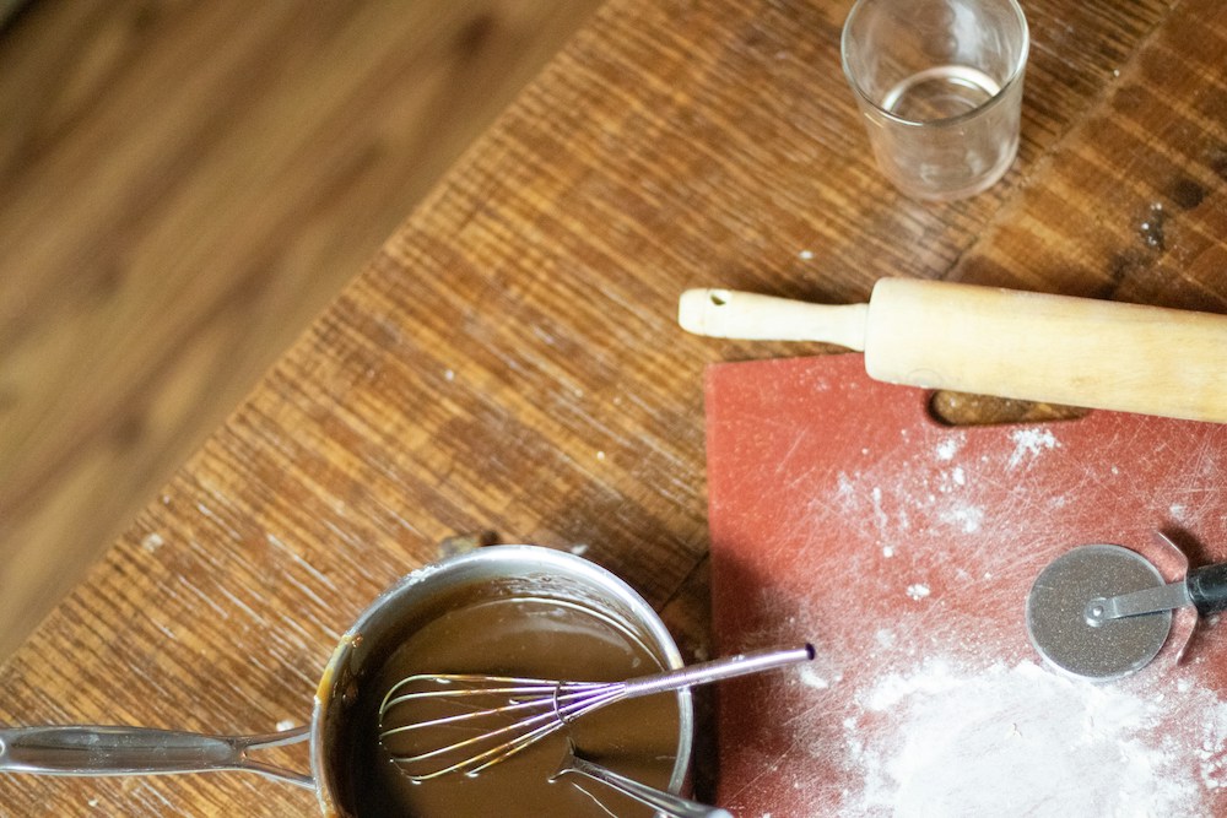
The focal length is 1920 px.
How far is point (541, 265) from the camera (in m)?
1.03
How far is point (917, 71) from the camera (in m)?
1.02
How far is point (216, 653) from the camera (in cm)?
100.6
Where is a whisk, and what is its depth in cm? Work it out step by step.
Position in the image: (523, 710)
Edge pixels: (379, 736), (814, 651)
Apparent span = sqrt((814 - 379)**2 + (736 - 651)**2) = 443 px
True span ~ 21.0 cm
Depth = focal length * true span / apparent span = 1920 * 21.0 / 443 = 91.0 cm
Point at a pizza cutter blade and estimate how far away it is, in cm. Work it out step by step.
Position in the image: (1074, 624)
Edge pixels: (1049, 564), (1144, 666)
Apparent span = sqrt((1144 - 1049)**2 + (666 - 564)**2) = 139 px
True span ~ 6.7 cm
Depth = focal length * true span / apparent span = 1920 * 6.7 / 139 = 92.5 cm
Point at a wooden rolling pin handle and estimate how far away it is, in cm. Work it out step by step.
Position in the image: (771, 319)
Edge pixels: (677, 309), (864, 326)
Apparent span = sqrt((864 - 677)**2 + (326 - 309)**2) = 188 px
True span ~ 9.2 cm
Depth = focal length * true span / apparent span = 1920 * 9.2 / 188 = 94.0 cm
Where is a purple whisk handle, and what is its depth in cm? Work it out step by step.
Position in the image: (715, 670)
Edge pixels: (622, 689), (814, 650)
Apparent span = sqrt((814 - 622)**2 + (689 - 650)**2) = 196 px
True span ~ 8.5 cm
Depth = focal length * true span / apparent span = 1920 * 8.5 / 196 = 83.3 cm
